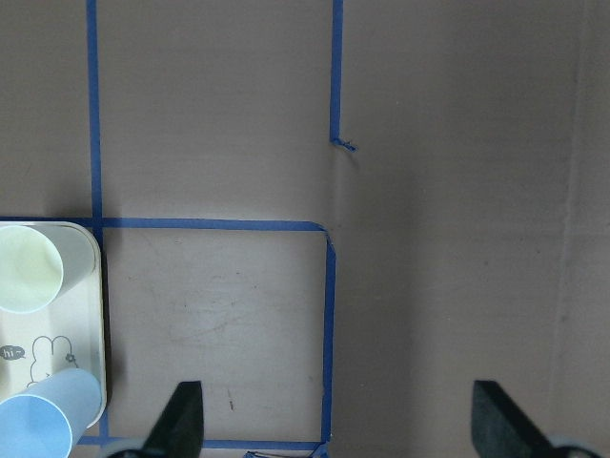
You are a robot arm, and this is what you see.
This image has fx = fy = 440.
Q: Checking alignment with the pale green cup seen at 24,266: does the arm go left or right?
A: Left
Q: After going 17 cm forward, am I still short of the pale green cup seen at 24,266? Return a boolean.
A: True
